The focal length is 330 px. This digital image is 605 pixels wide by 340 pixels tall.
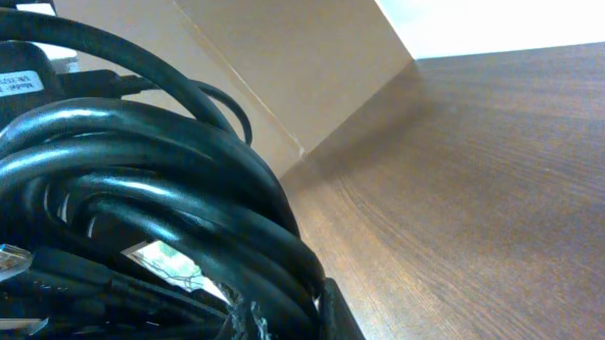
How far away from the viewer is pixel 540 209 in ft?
1.140

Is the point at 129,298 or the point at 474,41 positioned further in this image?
the point at 474,41

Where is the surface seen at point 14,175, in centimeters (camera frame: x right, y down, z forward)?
(-6.8, 0.1, 7.8)

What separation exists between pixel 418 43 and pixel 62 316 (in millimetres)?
943

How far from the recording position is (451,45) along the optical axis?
767 mm

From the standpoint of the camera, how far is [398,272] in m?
0.415

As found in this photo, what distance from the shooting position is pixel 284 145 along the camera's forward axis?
935mm

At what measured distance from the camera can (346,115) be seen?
95.0cm

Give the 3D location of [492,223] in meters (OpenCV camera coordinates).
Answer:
(0.216, 0.061, 0.375)

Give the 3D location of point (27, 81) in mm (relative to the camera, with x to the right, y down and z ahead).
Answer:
(-87, -28, 104)

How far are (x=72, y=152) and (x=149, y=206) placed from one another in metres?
0.021

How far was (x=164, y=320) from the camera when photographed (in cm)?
11.1

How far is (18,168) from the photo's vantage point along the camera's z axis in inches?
3.05

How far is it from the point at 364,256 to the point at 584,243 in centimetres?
25.3

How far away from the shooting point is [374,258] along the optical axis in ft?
1.512

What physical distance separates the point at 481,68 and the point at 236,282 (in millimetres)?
719

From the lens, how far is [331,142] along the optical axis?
0.906 meters

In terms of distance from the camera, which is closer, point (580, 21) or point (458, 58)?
point (580, 21)

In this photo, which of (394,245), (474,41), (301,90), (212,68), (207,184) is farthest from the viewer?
(301,90)

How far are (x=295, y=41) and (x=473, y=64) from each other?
17.01 inches

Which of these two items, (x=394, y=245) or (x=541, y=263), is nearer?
(x=541, y=263)

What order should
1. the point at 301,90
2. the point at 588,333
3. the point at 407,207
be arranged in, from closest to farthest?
1. the point at 588,333
2. the point at 407,207
3. the point at 301,90

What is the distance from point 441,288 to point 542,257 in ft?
0.326
